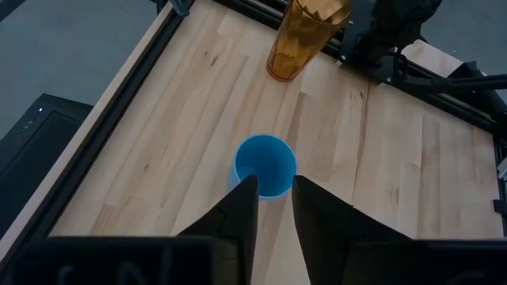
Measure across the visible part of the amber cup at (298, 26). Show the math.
Actual span ≈ 7.3 cm
Endpoints: (284, 13), (321, 48)
Span in the image = √((321 - 284)² + (48 - 13)²) = 51 px
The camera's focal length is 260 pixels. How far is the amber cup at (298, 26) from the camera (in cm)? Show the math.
Distance from the camera = focal length × actual span / span in the image = 260 × 7.3 / 51 = 37.2 cm
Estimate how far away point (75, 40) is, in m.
1.310
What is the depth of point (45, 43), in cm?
126.6
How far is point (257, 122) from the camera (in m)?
0.434
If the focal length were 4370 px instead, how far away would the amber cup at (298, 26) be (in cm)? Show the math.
Distance from the camera = focal length × actual span / span in the image = 4370 × 7.3 / 51 = 625.5 cm
